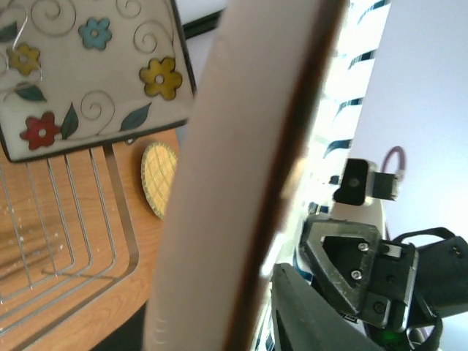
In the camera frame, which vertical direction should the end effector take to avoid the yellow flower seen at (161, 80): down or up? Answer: Down
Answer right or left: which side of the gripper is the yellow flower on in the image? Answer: Left
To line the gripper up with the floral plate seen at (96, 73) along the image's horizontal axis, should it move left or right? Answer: Left
